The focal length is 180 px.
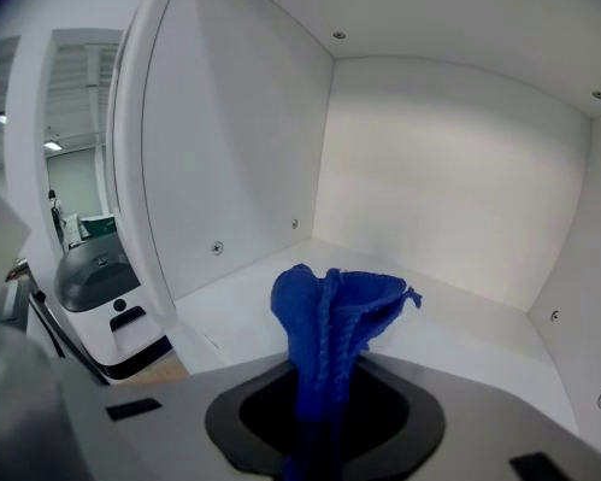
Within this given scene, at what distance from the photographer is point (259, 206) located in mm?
221

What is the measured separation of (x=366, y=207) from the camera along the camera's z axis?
0.27 m

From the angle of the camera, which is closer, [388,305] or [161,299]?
[388,305]

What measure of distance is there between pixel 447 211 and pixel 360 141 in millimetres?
160

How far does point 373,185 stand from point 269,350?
25.0cm

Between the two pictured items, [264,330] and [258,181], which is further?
[258,181]

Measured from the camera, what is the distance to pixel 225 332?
139 millimetres

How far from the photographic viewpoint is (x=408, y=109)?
0.20m

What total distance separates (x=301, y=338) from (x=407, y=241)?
0.23 meters

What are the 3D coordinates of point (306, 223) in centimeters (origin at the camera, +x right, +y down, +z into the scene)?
(1.0, -2.9, 31.7)

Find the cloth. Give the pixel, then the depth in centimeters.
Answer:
(331, 315), 9.1 centimeters

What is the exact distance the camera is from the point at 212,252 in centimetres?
18.3

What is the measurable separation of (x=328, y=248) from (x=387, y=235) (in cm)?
9.8

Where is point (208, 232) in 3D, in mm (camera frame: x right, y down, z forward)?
(-90, -9, 175)

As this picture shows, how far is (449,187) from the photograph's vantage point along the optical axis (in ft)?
0.62

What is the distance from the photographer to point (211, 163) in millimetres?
158

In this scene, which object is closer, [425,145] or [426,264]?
[425,145]

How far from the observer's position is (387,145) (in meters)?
0.23
